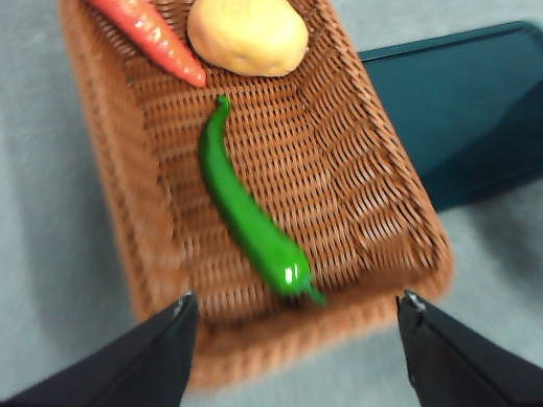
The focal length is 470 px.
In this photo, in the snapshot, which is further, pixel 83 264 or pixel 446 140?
pixel 446 140

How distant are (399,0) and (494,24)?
104 millimetres

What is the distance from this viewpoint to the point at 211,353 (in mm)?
267

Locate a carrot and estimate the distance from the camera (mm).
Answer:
(125, 7), 328 mm

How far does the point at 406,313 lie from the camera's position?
0.12 meters

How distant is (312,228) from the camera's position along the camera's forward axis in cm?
34.8

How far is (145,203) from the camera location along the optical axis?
0.30 meters

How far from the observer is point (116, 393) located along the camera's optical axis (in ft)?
0.28

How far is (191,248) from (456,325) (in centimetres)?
24.2

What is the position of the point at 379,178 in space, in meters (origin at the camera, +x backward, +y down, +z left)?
(-0.333, -0.018, -0.076)

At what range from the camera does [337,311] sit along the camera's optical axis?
0.922 feet

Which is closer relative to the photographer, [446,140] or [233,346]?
[233,346]

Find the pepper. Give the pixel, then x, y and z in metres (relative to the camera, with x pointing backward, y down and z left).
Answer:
[251, 222], at (-0.310, 0.012, 0.013)

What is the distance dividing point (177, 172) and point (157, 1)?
0.13m

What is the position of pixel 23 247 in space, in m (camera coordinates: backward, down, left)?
(-0.324, 0.029, 0.162)

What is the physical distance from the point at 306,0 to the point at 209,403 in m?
0.31

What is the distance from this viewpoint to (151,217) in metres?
0.30

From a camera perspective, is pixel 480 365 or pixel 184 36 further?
pixel 184 36

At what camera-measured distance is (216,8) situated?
347 mm
